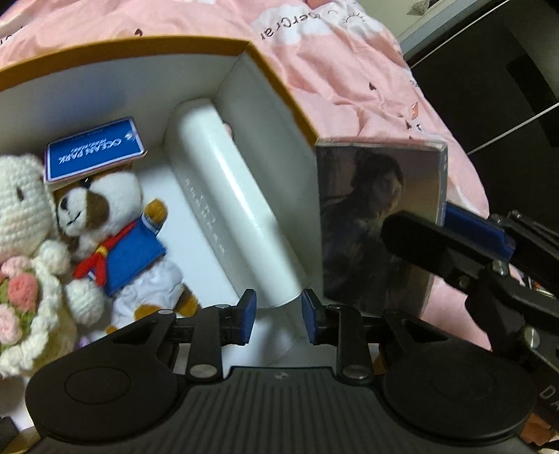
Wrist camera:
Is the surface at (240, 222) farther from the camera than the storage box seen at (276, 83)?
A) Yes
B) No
A
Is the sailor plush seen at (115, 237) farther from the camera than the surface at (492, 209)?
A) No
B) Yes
A
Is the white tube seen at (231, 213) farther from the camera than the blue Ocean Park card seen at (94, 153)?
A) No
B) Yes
B
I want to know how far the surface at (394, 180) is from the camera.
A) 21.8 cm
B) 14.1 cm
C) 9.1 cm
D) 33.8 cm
C
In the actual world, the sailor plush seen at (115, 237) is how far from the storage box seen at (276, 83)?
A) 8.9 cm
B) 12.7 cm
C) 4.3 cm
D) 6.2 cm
B
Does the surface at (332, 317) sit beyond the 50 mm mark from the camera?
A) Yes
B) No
A
